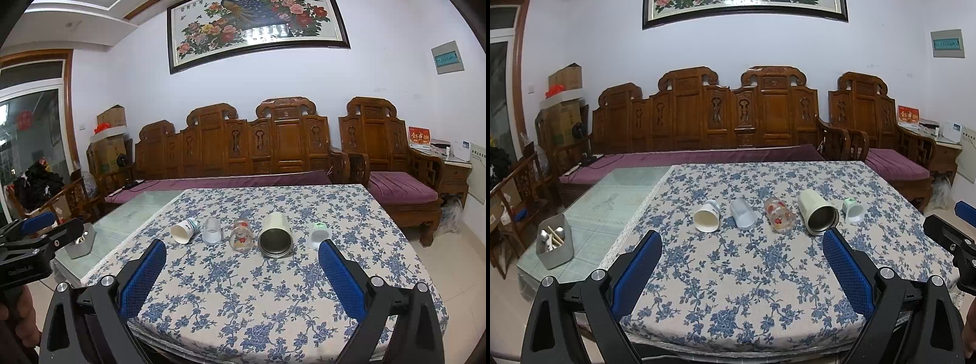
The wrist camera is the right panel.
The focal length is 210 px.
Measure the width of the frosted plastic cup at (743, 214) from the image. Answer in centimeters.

5.8 centimeters

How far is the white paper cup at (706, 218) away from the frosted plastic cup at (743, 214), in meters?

0.100 meters

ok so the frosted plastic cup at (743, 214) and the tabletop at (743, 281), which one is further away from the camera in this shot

the frosted plastic cup

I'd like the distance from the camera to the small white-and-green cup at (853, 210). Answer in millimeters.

528 millimeters

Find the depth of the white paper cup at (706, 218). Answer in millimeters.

532 millimeters

